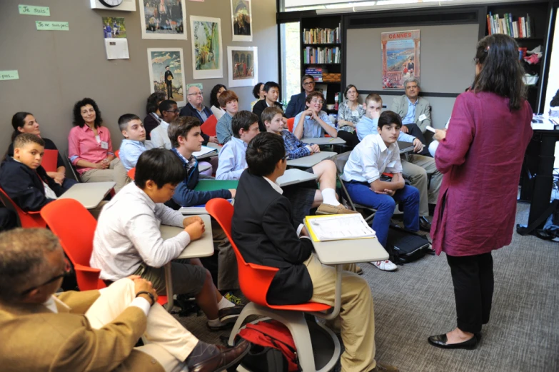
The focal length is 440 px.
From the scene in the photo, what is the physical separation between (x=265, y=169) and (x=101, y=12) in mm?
3713

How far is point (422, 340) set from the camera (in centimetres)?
252

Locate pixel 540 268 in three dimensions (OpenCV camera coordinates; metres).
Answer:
(2.02, 0.64, 3.38)

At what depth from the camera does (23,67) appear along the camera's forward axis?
13.9 ft

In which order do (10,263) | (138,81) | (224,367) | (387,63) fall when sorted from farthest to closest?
(387,63) → (138,81) → (224,367) → (10,263)

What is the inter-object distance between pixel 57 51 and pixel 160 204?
10.0ft

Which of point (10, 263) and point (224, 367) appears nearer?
point (10, 263)

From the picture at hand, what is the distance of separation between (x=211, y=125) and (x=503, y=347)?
4.08m

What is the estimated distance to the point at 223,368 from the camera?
1846 mm

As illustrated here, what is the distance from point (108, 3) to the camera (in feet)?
15.5

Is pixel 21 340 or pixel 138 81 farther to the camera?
pixel 138 81

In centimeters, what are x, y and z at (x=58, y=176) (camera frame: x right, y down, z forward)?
(-195, -9, 384)

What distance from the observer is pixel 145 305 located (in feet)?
5.23

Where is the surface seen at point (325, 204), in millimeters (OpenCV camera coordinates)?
(346, 140, 3293)

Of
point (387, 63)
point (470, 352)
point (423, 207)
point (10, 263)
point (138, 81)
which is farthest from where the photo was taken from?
point (387, 63)

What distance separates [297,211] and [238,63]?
13.0 feet

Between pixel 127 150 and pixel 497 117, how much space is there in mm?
2927

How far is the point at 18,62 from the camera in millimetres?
4176

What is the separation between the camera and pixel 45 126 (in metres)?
4.45

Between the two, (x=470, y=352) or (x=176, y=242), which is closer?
(x=176, y=242)

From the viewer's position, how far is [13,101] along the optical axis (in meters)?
4.18

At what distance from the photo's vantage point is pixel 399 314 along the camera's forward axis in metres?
2.79

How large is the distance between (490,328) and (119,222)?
7.26 feet
